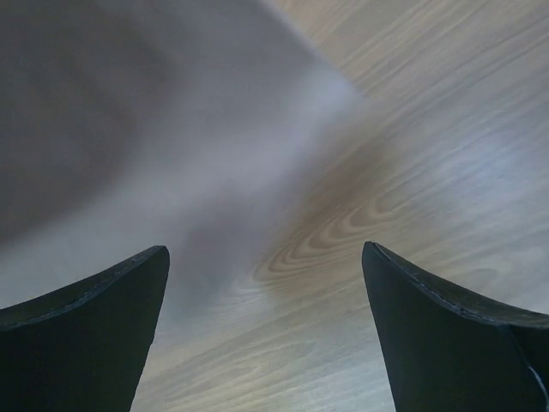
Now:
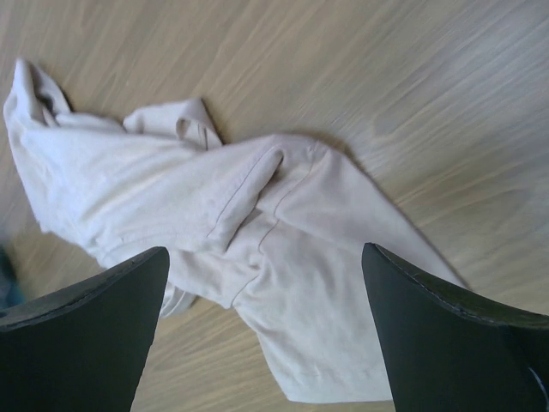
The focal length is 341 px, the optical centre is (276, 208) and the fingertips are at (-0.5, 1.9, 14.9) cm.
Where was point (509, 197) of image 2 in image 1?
[480, 274]
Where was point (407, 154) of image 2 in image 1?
[402, 229]
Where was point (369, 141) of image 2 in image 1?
[371, 216]
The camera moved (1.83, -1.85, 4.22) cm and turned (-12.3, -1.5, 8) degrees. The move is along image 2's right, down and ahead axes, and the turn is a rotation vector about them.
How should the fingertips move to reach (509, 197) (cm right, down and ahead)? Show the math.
Match in image 1: (480, 274)
Lens distortion: small
Corrected for the turn = (480, 274) rotated by (12.3, 1.5, -8) degrees = (492, 171)
Disparity in y = 171 - 197 = -26 px
Pixels from centre = 171 - 208 = -37 px
Depth = (focal length × move down - pixels from centre × move ahead) / disparity = (341 × (-1.85) - (-37) × 4.22) / (-26) = (-630.85 - (-156.14)) / (-26) = -474.71 / (-26) = 18.3 cm
Right of the camera ≈ 12.7 cm
Down from the camera ≈ -0.6 cm
Offset = (right, down, depth) - fingertips = (12.7, -0.6, 18.3) - (-0.5, 1.9, 14.9) = (13.2, -2.5, 3.4) cm
If I closed now, would that point be between the fingertips? no
